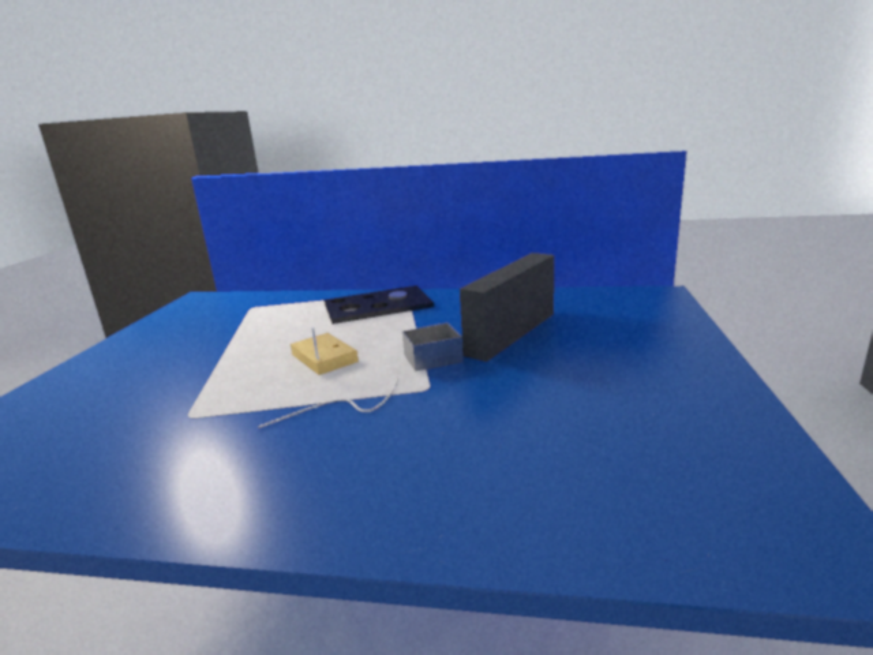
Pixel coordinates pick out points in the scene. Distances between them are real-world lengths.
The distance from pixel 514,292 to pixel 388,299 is 13.5 inches.
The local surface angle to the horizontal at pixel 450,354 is 90 degrees.
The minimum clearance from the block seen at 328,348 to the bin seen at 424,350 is 3.0 inches.
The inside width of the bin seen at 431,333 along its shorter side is 2.6 inches.
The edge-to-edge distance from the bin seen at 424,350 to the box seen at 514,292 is 0.3 inches.
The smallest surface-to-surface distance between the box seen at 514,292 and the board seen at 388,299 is 7.4 inches.
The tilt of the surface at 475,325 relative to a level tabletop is 90 degrees.
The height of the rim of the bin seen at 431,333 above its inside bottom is 1.7 inches.
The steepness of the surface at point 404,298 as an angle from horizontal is 5 degrees.
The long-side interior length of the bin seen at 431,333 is 3.0 inches.
